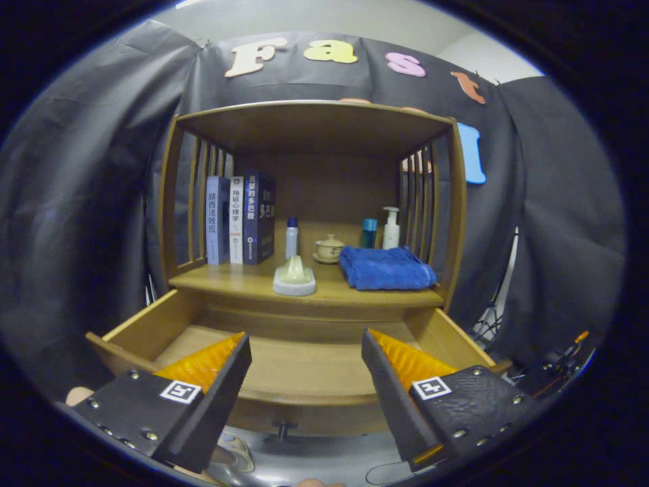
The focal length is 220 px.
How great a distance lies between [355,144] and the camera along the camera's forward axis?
54.2cm

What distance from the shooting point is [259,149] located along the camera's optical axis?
23.63 inches

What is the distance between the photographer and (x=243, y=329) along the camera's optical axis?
1.400ft

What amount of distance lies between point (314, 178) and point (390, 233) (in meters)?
0.304

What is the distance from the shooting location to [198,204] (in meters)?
0.493

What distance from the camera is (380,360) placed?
10.1 centimetres

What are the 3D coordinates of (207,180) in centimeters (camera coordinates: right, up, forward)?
(-29.6, 19.0, 48.9)

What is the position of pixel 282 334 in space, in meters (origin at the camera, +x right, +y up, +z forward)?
(-0.085, -0.220, 0.424)

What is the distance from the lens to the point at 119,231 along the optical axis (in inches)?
19.48

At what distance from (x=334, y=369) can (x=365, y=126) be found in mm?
554

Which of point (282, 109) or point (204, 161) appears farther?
point (204, 161)

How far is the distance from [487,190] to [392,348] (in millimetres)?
946

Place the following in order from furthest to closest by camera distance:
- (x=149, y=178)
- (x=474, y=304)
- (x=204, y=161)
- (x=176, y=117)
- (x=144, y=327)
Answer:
(x=474, y=304)
(x=149, y=178)
(x=204, y=161)
(x=176, y=117)
(x=144, y=327)

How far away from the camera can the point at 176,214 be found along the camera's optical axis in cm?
69.7

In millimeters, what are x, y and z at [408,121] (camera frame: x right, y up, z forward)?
(174, 283, 358)

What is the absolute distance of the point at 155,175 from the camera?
60.4 cm

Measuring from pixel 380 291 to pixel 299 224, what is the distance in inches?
15.56

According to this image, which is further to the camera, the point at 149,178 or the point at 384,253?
the point at 149,178

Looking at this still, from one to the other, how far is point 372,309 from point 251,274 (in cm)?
29.2

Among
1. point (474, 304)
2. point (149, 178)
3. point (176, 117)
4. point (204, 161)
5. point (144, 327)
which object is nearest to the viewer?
point (144, 327)

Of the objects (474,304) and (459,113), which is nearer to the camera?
(459,113)

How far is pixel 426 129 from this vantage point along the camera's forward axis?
0.377 m

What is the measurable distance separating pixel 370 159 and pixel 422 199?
269mm
